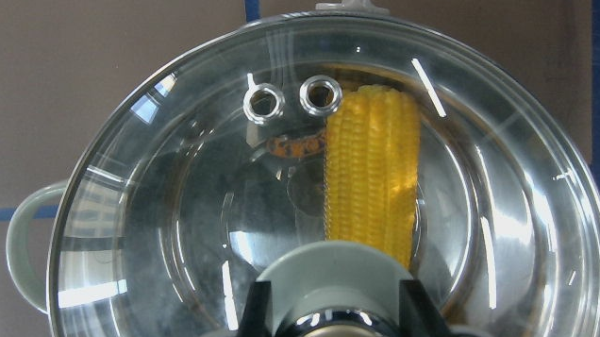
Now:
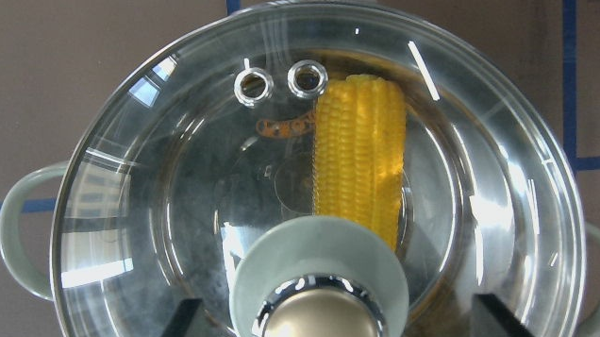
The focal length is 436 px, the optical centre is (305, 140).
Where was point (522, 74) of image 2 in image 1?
[549, 77]
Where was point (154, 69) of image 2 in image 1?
moved
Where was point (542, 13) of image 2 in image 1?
[571, 14]
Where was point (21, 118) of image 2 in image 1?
[38, 124]
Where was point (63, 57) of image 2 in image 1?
[80, 62]
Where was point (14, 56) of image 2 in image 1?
[32, 62]
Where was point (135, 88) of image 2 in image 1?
moved
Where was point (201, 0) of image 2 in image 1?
[219, 4]
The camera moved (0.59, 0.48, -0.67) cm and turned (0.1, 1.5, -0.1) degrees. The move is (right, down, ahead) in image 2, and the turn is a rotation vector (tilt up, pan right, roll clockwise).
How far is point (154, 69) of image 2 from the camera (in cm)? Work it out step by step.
Match in image 1: it moved, so can't triangulate
Depth by eye ≈ 18.9 cm
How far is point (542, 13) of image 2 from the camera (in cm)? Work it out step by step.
Match in image 1: (571, 14)
Lens distortion: small
Corrected for the turn = (571, 14) rotated by (-0.1, -1.5, 0.1) degrees = (556, 17)
Disparity in x = 556 - 542 = 14 px
Pixels from centre = 556 - 305 = 251 px
Depth = (focal length · move right - pixels from centre · move ahead) / disparity = (436 · 0.59 - 251 · (-0.67)) / 14 = (257.24 - (-168.17)) / 14 = 425.41 / 14 = 30.4 cm
